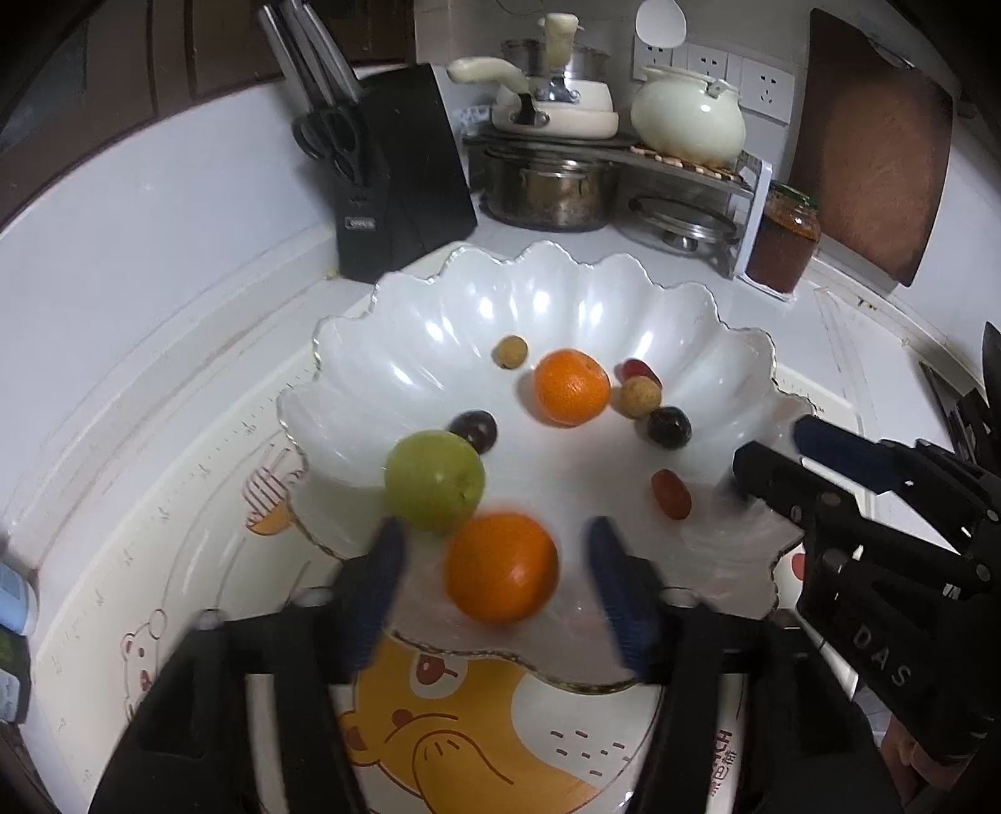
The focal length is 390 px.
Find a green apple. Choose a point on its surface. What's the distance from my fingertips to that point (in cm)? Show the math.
Where the fingertips would meet: at (494, 525), depth ≈ 13.1 cm
Green apple: at (433, 481), depth ≈ 16.6 cm
Ahead = object depth − fingertip depth = 16.6 − 13.1 = 3.5 cm
Right of the fingertips ≈ -2.7 cm
Down from the fingertips ≈ -1.0 cm
Straight-line distance = √(ahead² + right² + down²) = √(3.5² + (-2.7)² + (-1.0)²) = 4.5 cm
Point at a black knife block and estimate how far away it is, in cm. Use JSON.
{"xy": [401, 170], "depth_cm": 29.6}
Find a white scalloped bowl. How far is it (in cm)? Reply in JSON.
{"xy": [438, 326], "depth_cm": 26.0}
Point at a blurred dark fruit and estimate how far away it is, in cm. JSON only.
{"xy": [671, 495], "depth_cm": 18.9}
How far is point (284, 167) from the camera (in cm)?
28.9
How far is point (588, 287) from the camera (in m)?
0.28
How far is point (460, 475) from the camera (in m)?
0.17
